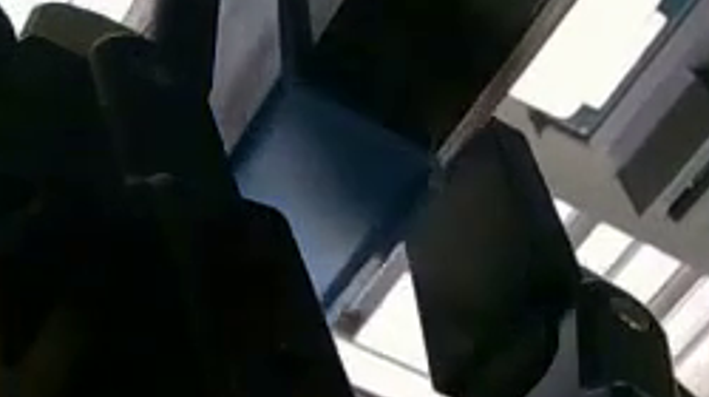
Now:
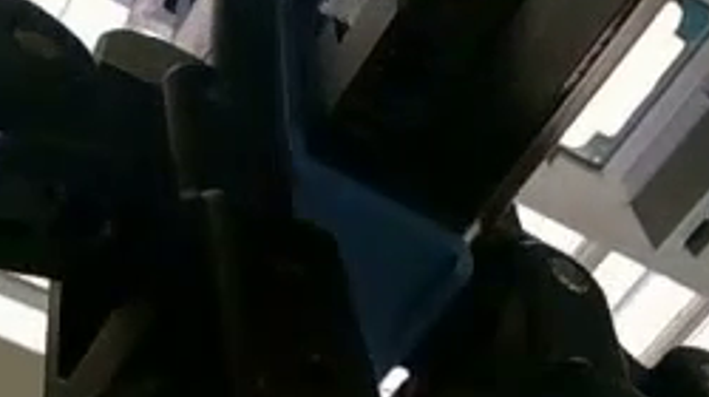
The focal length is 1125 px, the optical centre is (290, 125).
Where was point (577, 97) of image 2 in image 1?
[539, 30]
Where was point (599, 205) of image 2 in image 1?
[588, 176]
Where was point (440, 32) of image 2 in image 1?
out of view
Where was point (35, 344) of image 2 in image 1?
hidden
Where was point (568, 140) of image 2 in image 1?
[556, 110]
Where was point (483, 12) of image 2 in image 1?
out of view
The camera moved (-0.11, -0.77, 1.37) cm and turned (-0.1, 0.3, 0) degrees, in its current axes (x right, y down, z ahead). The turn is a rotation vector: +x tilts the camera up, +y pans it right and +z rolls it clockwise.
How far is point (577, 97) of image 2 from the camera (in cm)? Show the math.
Match in image 1: (539, 30)
Lens distortion: small
With the camera's turn undone = (539, 30) rotated by (0.1, -0.3, 0) degrees = (533, 28)
Disparity in y = 28 - 97 = -69 px
Pixels from centre = 28 - 125 = -97 px
Depth = (focal length * move down - pixels from centre * move ahead) / disparity = (1125 * (-0.77) - (-97) * 1.37) / (-69) = (-866.25 - (-132.89)) / (-69) = -733.36 / (-69) = 10.6 cm
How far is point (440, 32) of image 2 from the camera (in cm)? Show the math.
Match in image 1: out of view, so can't triangulate
Depth by eye: about 10.2 cm
